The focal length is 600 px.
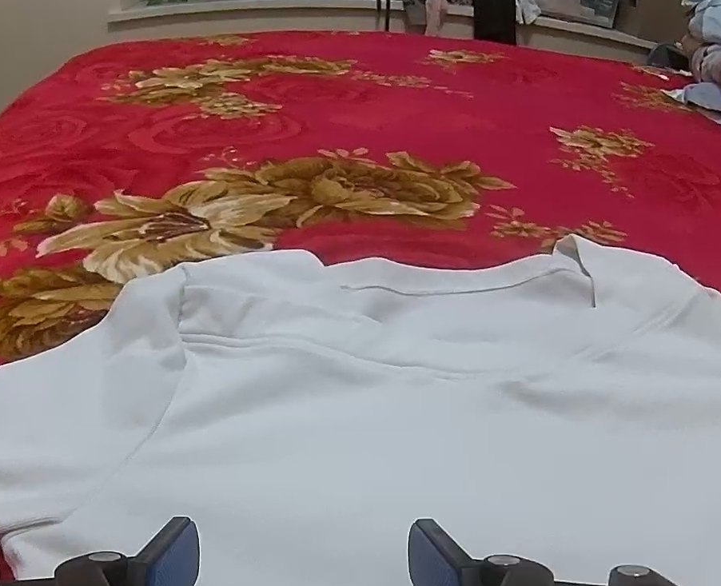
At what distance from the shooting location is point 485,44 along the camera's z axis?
1489mm

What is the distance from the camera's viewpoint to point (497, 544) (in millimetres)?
228

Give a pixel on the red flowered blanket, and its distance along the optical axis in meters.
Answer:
(324, 93), 0.895 meters

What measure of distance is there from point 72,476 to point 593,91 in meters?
1.253

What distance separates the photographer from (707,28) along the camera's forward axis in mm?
1319

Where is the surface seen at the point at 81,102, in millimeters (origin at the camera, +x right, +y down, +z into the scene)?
(-438, -324, 859)

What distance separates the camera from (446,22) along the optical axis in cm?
192.9

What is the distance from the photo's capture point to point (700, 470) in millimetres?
269

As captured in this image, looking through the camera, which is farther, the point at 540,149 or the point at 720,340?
the point at 540,149

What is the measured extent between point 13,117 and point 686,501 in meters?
0.998

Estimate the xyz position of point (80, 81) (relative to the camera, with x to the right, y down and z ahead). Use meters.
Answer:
(-0.515, -0.422, 0.996)

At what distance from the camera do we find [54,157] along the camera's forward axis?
636mm

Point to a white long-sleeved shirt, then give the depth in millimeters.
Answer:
(404,413), 285 millimeters

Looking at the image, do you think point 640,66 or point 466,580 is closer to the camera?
point 466,580

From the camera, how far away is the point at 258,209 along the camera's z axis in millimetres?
519

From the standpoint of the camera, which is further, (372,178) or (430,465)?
(372,178)

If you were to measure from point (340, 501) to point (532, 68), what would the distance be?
130.3cm

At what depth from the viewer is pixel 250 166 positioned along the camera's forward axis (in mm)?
609

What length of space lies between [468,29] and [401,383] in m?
1.952
